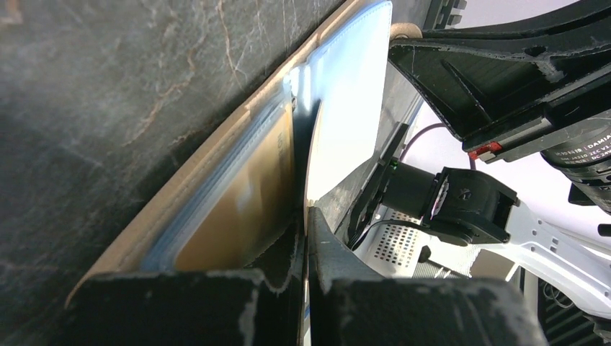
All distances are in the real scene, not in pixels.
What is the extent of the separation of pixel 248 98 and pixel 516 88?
16.9 centimetres

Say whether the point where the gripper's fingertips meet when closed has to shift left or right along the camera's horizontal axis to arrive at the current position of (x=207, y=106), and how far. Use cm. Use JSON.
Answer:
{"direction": "left", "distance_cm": 2.3}

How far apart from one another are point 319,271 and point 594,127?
17.8 cm

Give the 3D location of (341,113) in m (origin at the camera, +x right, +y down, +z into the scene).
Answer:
(0.015, -0.029, 0.150)

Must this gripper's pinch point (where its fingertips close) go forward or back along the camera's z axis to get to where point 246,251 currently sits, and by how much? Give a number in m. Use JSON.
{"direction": "back", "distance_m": 0.042}

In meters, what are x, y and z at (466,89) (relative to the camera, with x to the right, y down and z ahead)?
(0.098, -0.053, 0.194)

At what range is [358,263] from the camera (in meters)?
0.081

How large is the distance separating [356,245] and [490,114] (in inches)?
8.87

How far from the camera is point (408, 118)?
518 millimetres

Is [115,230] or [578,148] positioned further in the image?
[578,148]

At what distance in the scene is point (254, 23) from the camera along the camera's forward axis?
0.081 metres

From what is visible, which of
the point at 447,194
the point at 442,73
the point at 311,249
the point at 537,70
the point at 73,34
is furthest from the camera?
the point at 447,194

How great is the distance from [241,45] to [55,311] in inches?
2.79

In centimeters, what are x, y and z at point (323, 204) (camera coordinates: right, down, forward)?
(0.9, 2.1, 21.4)

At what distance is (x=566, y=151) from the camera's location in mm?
188

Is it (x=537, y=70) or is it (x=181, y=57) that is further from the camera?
(x=537, y=70)

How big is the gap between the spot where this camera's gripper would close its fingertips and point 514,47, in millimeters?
143

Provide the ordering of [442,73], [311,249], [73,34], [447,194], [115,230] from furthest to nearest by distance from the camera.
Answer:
[447,194], [442,73], [311,249], [115,230], [73,34]

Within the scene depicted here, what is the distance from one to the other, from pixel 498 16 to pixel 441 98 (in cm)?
40.6

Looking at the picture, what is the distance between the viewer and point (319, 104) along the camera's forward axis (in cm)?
12.5

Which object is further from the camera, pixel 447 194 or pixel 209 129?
pixel 447 194

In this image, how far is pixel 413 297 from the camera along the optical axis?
0.032m

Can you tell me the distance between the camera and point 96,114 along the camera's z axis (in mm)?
53

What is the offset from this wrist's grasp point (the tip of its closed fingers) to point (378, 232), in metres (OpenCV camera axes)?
(0.168, 0.124, 0.611)

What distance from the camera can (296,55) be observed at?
0.103 meters

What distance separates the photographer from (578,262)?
1.189 feet

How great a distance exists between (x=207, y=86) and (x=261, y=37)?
0.023 metres
